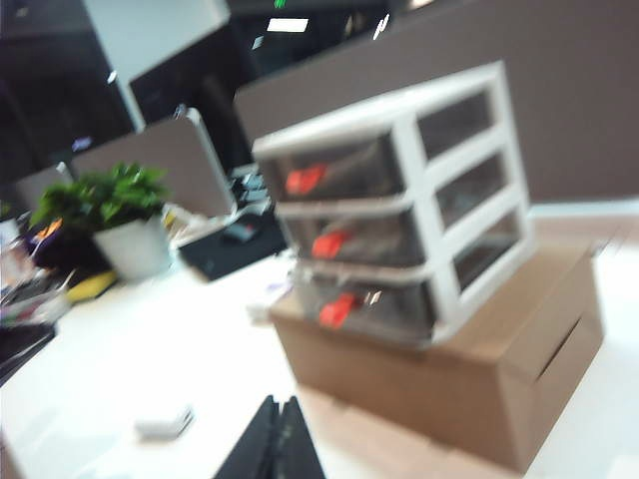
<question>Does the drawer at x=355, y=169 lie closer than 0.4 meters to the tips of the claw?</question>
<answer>Yes.</answer>
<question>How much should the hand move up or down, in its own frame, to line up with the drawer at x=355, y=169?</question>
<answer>0.030 meters down.</answer>
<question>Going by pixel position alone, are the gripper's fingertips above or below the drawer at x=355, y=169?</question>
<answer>Below.</answer>
